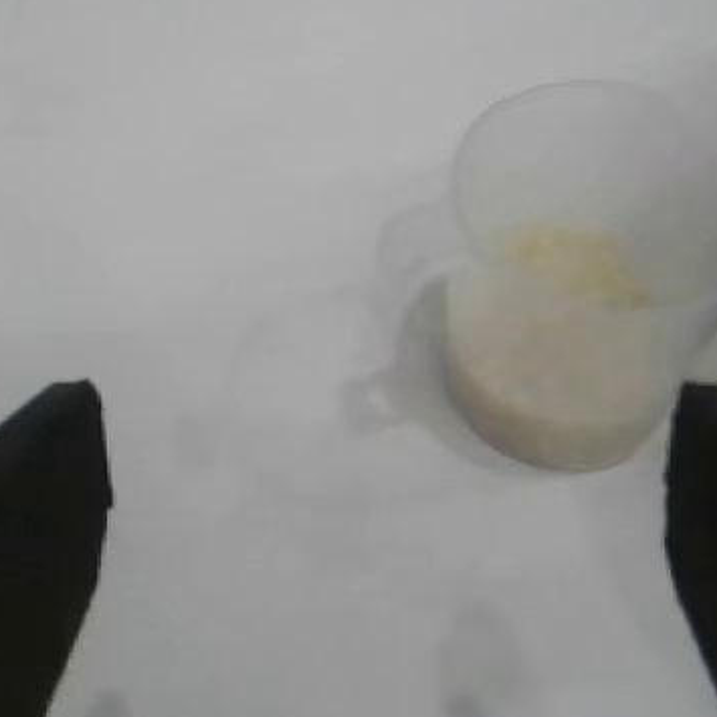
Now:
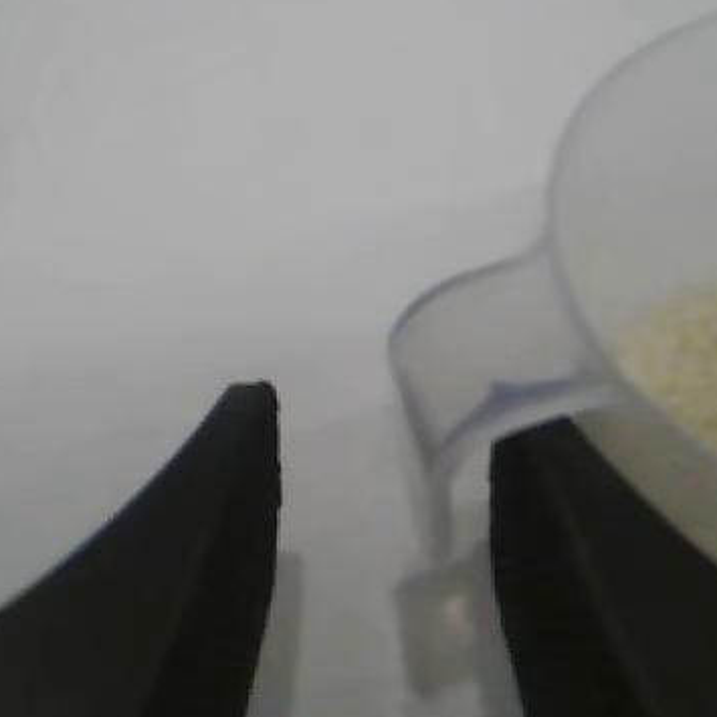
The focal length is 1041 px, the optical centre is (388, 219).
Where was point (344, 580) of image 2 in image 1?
[311, 375]
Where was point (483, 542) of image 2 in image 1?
[394, 362]
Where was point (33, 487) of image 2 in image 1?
[117, 318]
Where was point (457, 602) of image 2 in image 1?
[376, 394]
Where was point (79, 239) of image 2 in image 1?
[129, 169]
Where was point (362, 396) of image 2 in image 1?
[320, 278]
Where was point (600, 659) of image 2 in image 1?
on the gripper
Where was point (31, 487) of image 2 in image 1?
[116, 318]
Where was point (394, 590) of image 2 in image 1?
[340, 381]
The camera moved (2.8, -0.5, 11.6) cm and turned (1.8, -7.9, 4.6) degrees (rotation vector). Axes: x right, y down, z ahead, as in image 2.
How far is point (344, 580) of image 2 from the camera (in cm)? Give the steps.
Match in image 1: (311, 375)
Lens distortion: small
With the camera's turn undone = (311, 375) rotated by (-1.8, 7.9, -4.6) degrees = (469, 409)
Shift in y = 409 - 580 = -171 px
Pixels from centre = 409 - 219 = 190 px
Depth = (focal length * move down - pixels from centre * move ahead) / shift = (1041 * (-0.5) - 190 * 11.6) / (-171) = (-520.5 - 2204) / (-171) = -2724.5 / (-171) = 15.9 cm
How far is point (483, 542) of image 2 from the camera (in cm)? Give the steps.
Match in image 1: (394, 362)
Lens distortion: small
With the camera's turn undone = (394, 362) rotated by (-1.8, 7.9, -4.6) degrees = (552, 391)
Shift in y = 391 - 542 = -151 px
Pixels from centre = 391 - 219 = 172 px
Depth = (focal length * move down - pixels from centre * move ahead) / shift = (1041 * (-0.5) - 172 * 11.6) / (-151) = (-520.5 - 1995.2) / (-151) = -2515.7 / (-151) = 16.7 cm
